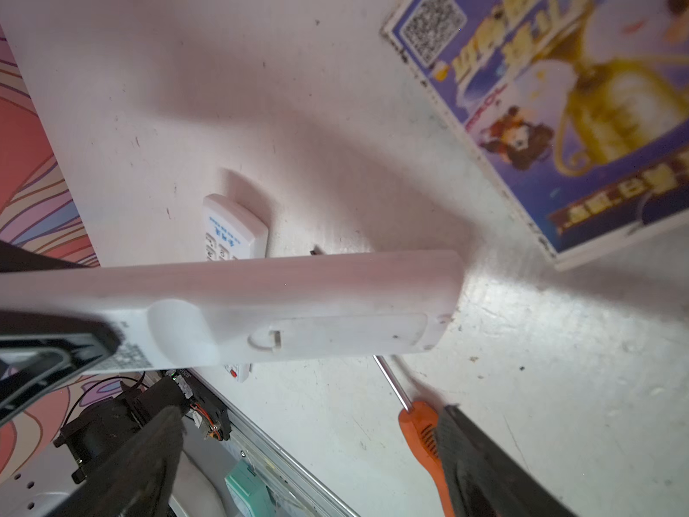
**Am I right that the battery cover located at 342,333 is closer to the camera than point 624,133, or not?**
No.

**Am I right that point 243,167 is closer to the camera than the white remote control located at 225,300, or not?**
No.

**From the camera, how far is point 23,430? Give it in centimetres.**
49.0 cm.

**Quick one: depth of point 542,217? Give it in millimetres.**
93 mm.

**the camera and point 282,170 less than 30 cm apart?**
Yes.

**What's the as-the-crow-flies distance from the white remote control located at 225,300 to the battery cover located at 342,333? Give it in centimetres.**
4.3 cm.

